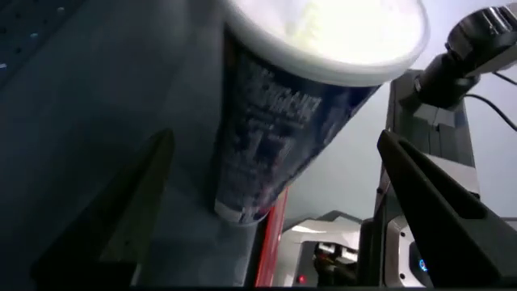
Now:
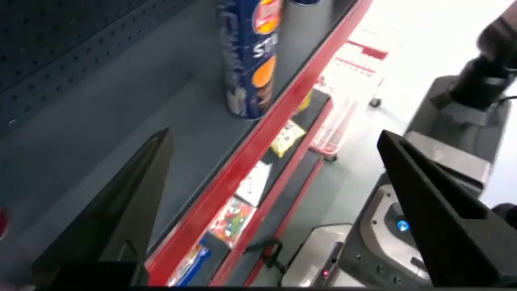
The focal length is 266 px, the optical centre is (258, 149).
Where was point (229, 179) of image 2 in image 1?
out of view
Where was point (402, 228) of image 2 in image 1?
[423, 268]
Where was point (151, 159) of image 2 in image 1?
on the gripper
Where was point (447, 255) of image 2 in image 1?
on the gripper
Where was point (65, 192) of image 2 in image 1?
out of view
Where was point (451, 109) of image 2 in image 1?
[423, 111]
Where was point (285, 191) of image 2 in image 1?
hidden
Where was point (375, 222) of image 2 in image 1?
[403, 276]
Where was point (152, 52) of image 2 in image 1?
[24, 133]
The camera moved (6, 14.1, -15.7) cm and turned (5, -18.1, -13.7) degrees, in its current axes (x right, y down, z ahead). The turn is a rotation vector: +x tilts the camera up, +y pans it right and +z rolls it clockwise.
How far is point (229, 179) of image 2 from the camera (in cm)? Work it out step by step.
Same point in image 1: out of view, so can't triangulate
Depth ≈ 36.0 cm
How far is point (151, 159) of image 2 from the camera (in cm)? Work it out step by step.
Same point in image 1: it moves with the camera, so can't triangulate
Depth ≈ 10.2 cm
